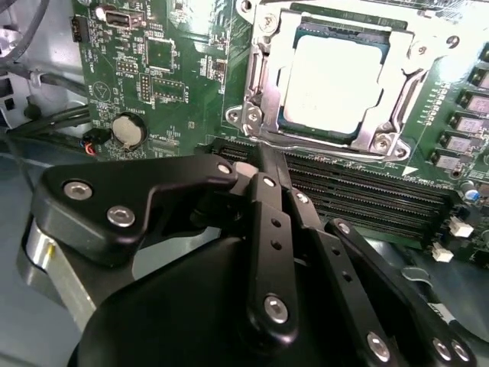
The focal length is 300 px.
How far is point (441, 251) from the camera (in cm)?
16.9
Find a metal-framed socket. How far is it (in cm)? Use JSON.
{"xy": [260, 115], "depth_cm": 16.3}
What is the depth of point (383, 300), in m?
0.09
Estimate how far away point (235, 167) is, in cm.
12.6
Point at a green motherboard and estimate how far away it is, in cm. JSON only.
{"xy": [176, 46], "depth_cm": 16.1}
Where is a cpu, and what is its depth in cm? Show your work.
Location: (332, 77)
Opposite edges: (290, 75), (380, 95)
Apparent span = √((380 − 290)² + (95 − 75)²) = 92 px
Real span ≈ 4.4 cm
Depth = focal length × real span / apparent span = 300 × 4.4 / 92 = 14.3 cm
